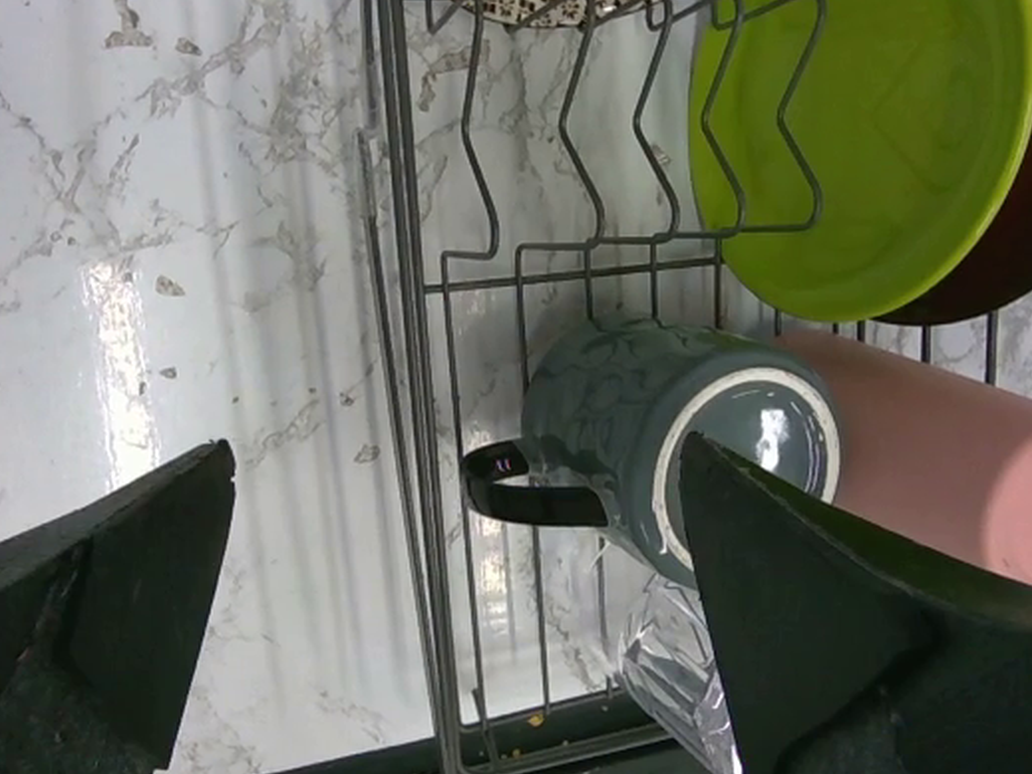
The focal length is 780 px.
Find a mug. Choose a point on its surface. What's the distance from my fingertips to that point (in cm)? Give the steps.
Where the fingertips would meet: pixel (454, 457), depth ≈ 14.9 cm
Mug: pixel (625, 385), depth ≈ 25.8 cm
Forward = object depth - fingertip depth = 25.8 - 14.9 = 10.9 cm
Right of the fingertips ≈ 5.5 cm
Down from the fingertips ≈ -1.0 cm
Total distance = √(forward² + right² + down²) = √(10.9² + 5.5² + (-1.0)²) = 12.2 cm
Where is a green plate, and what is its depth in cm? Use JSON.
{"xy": [909, 116], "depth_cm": 24.2}
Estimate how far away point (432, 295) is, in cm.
32.8
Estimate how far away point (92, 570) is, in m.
0.093
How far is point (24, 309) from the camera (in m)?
0.290
